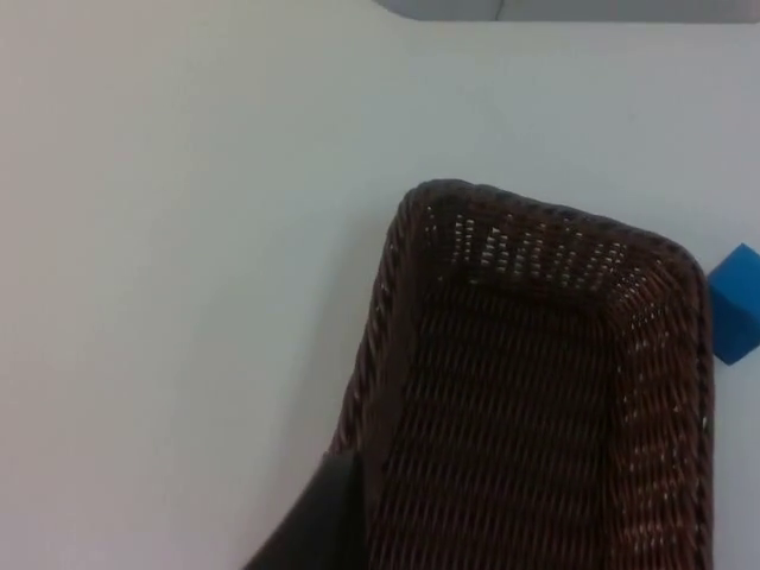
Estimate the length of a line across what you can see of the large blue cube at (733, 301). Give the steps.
Physical size ≈ 7.5 cm
Endpoints: (733, 248), (733, 362)
Apparent size = 362 − 248 = 114 px
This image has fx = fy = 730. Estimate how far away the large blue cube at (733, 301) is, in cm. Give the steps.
Depth = focal length × physical size ÷ apparent size = 730 × 7.5 ÷ 114 = 48.0 cm
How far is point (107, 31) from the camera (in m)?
0.547
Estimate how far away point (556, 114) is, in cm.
58.6
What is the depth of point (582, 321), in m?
0.482
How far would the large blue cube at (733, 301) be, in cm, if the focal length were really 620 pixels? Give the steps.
Depth = focal length × physical size ÷ apparent size = 620 × 7.5 ÷ 114 = 40.8 cm
